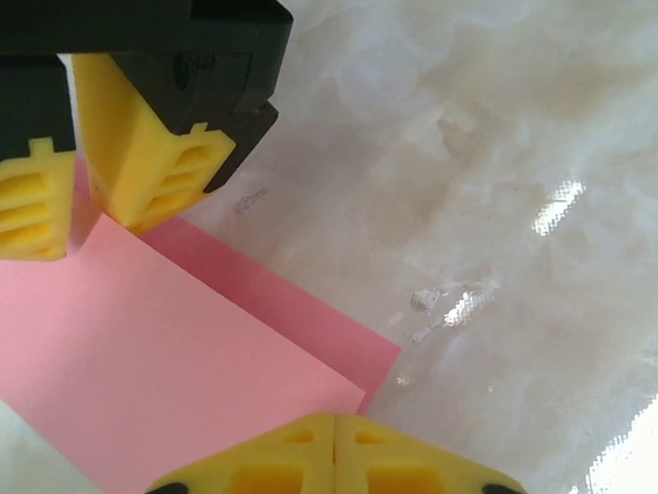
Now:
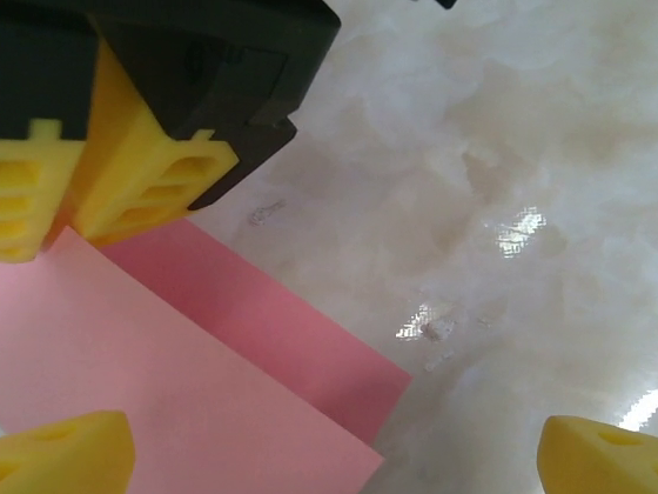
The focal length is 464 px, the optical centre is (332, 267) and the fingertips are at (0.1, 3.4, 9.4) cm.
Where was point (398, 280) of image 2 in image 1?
[381, 254]
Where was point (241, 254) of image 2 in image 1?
[229, 243]
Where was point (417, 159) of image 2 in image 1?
[392, 131]
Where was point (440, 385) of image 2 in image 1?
[428, 355]
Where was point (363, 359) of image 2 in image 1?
[351, 333]
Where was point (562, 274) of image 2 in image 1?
[547, 232]
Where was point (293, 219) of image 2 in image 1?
[275, 204]
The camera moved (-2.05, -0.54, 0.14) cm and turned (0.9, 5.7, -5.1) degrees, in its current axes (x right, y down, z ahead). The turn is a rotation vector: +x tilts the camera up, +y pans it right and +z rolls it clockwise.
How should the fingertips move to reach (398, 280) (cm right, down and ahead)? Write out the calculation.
Same point in image 1: (381, 254)
Lens distortion: small
With the camera's turn undone = (381, 254) rotated by (-0.9, -5.7, 5.1) degrees = (335, 264)
Disparity in x = 335 - 398 = -63 px
Pixels from centre = 335 - 332 = 3 px
Depth = (focal length * move right - pixels from centre * move ahead) / disparity = (464 * (-2.05) - 3 * 0.14) / (-63) = (-951.2 - 0.42) / (-63) = -951.62 / (-63) = 15.1 cm
Right of the camera = (x - centre x) * depth / focal length = (398 - 332) * 15.1 / 464 = 2.1 cm
Down from the camera = (y - centre y) * depth / focal length = (280 - 267) * 15.1 / 464 = 0.4 cm
From the fingertips = (right, down, depth) - fingertips = (2.1, 0.4, 15.1) - (0.1, 3.4, 9.4) = (2.0, -3.0, 5.7) cm
Would the fingertips close on that exact spot? no
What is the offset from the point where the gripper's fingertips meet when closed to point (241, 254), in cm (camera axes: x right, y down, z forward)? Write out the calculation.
Same point in image 1: (229, 243)
Lens distortion: small
With the camera's turn undone = (229, 243) rotated by (-0.9, -5.7, 5.1) degrees = (182, 238)
Disparity in x = 182 - 241 = -59 px
Pixels from centre = 182 - 332 = -150 px
Depth = (focal length * move right - pixels from centre * move ahead) / disparity = (464 * (-2.05) - (-150) * 0.14) / (-59) = (-951.2 - (-21)) / (-59) = -930.2 / (-59) = 15.8 cm
Right of the camera = (x - centre x) * depth / focal length = (241 - 332) * 15.8 / 464 = -3.1 cm
Down from the camera = (y - centre y) * depth / focal length = (254 - 267) * 15.8 / 464 = -0.4 cm
From the fingertips = (right, down, depth) - fingertips = (-3.1, -0.4, 15.8) - (0.1, 3.4, 9.4) = (-3.2, -3.8, 6.4) cm
Would the fingertips close on that exact spot? no
